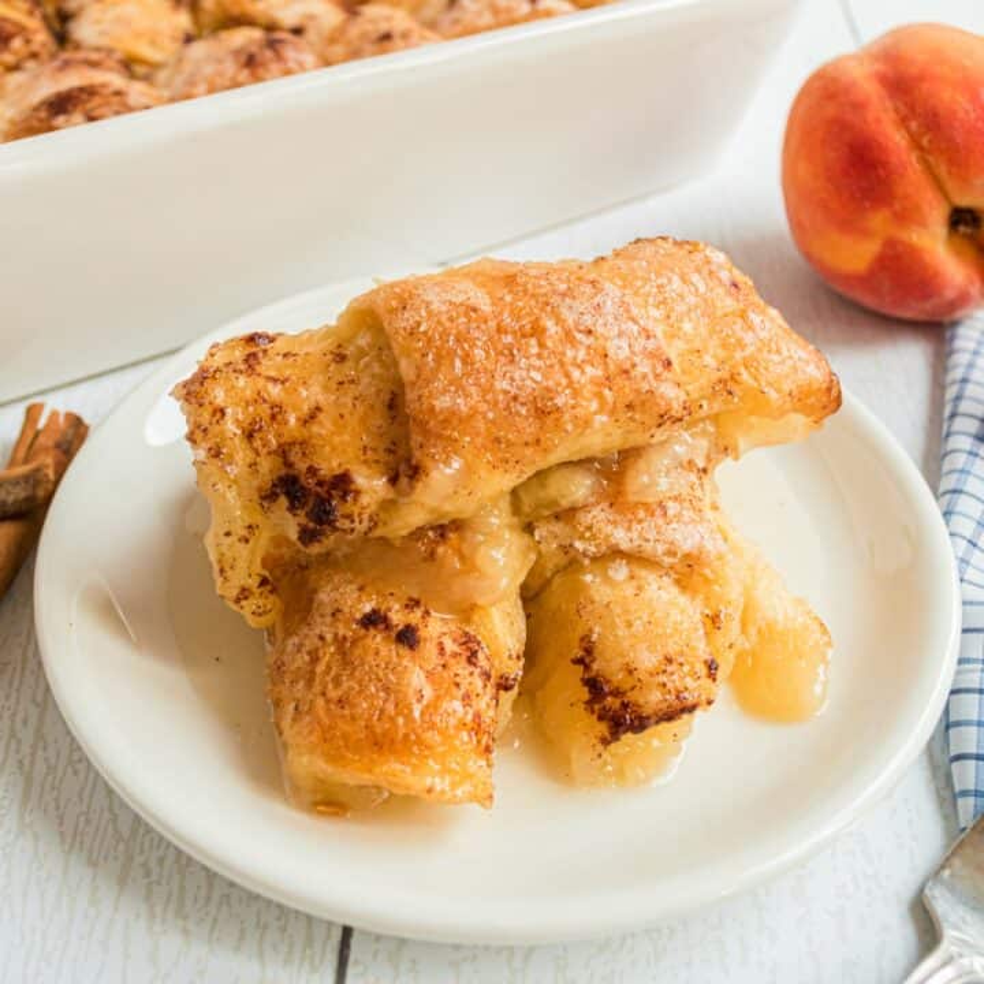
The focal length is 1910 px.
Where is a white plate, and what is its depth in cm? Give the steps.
Pixel: (535, 830)
Edges: (49, 679), (938, 714)
Size in the image = sqrt((938 - 49)^2 + (714 - 679)^2) = 890 px
Actual size: about 18.7 cm
Depth = focal length * actual size / size in the image = 1910 * 18.7 / 890 = 40.1 cm
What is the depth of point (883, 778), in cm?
39.2
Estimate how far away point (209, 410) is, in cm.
39.1
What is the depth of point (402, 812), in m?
0.386
